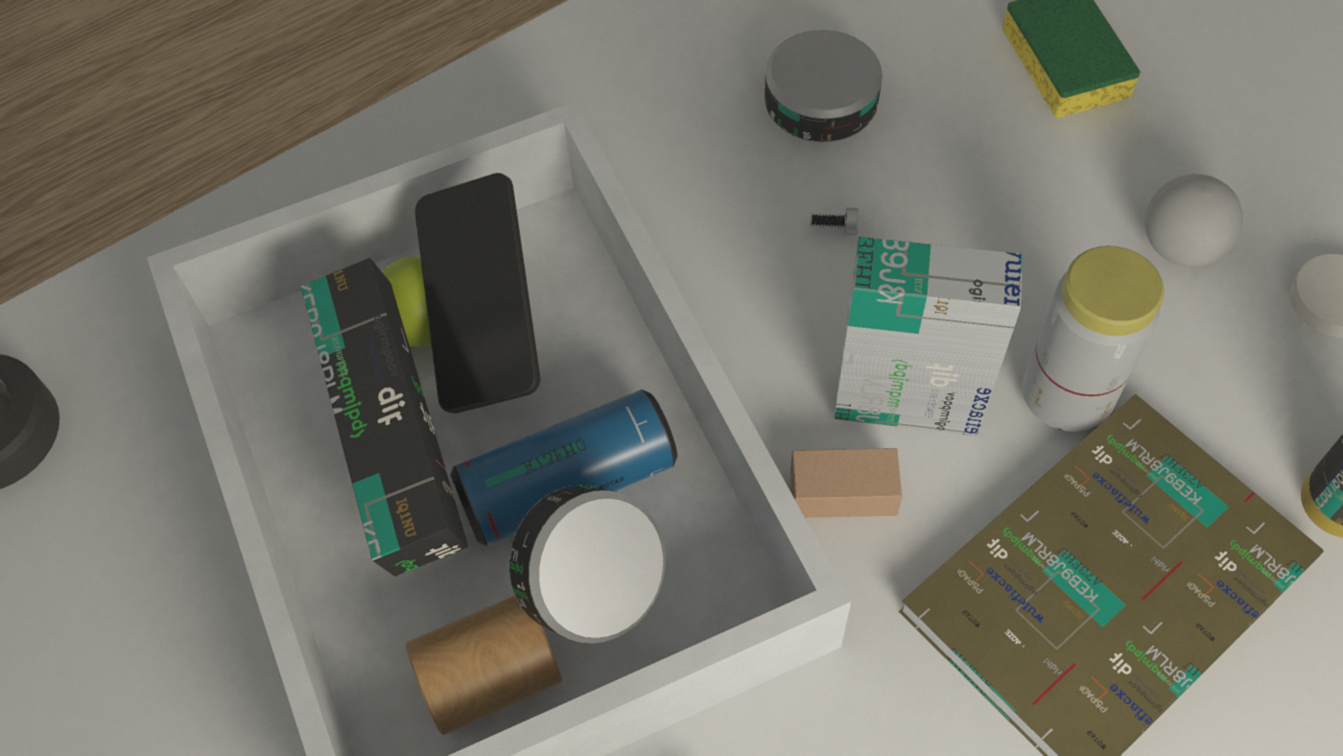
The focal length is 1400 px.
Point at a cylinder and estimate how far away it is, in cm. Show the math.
Position in the image: (482, 664)
Opposite edges: (420, 690), (545, 636)
Apparent size = √((545 − 420)² + (690 − 636)²) = 136 px
Actual size ≈ 7.4 cm
Distance from the camera = focal length × actual size ÷ apparent size = 1400 × 7.4 ÷ 136 = 76.2 cm
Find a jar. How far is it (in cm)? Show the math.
Position in the image: (1092, 338)
Opposite edges: (1045, 315), (1137, 361)
Apparent size = √((1137 − 1045)² + (361 − 315)²) = 103 px
Actual size ≈ 5.9 cm
Distance from the camera = focal length × actual size ÷ apparent size = 1400 × 5.9 ÷ 103 = 80.2 cm
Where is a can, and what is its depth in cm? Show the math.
Position in the image: (564, 459)
Opposite edges: (463, 508), (668, 424)
Apparent size = √((668 − 463)² + (508 − 424)²) = 222 px
Actual size ≈ 13.3 cm
Distance from the camera = focal length × actual size ÷ apparent size = 1400 × 13.3 ÷ 222 = 83.9 cm
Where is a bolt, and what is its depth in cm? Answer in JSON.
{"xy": [838, 220], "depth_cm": 97.9}
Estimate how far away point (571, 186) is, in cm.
101.1
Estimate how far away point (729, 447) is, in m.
0.850
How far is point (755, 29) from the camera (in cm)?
108.9
